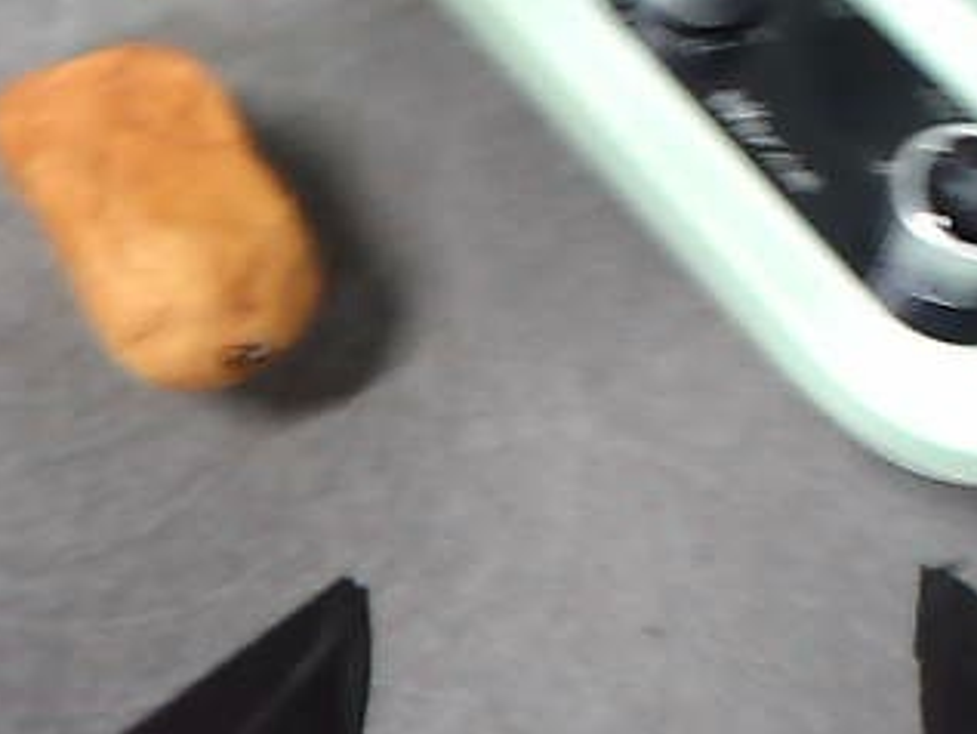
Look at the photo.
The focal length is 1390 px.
Determine the physical width of the orange-brown potato at column 158, row 214.
1: 2.8 centimeters
2: 4.8 centimeters
Answer: 2
Please, the length of the orange-brown potato at column 158, row 214?
1: 8.2 centimeters
2: 13.0 centimeters
Answer: 1
